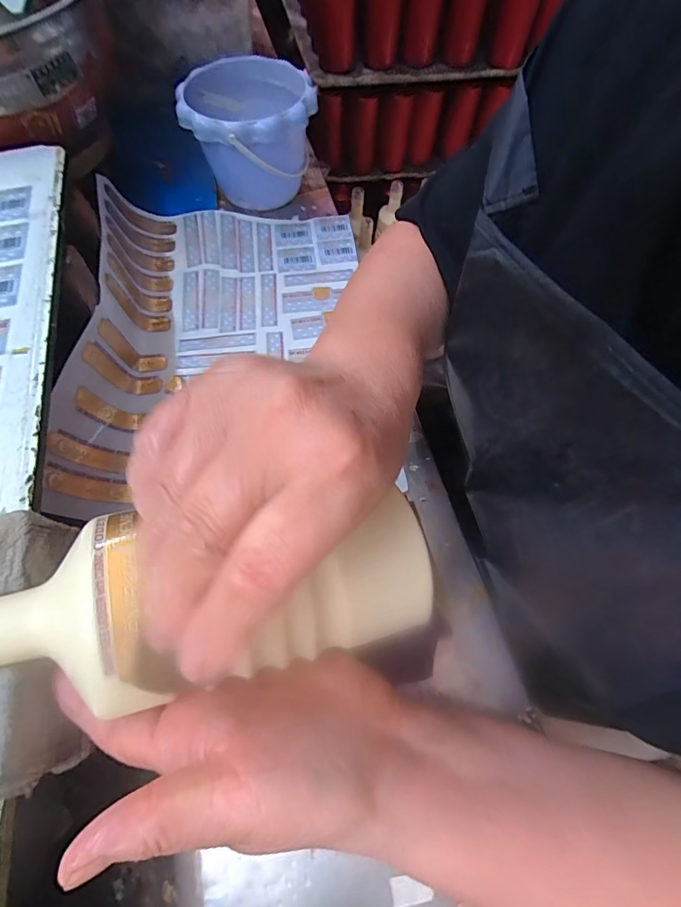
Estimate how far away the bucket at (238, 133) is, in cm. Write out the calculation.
Endpoints: (253, 54), (253, 212)
Actual size ≈ 19.5 cm
Size in pixels = 212 − 54 = 158 px
Focal length ≈ 400 px
Distance from the camera = focal length × actual size ÷ size in pixels = 400 × 19.5 ÷ 158 = 49.4 cm
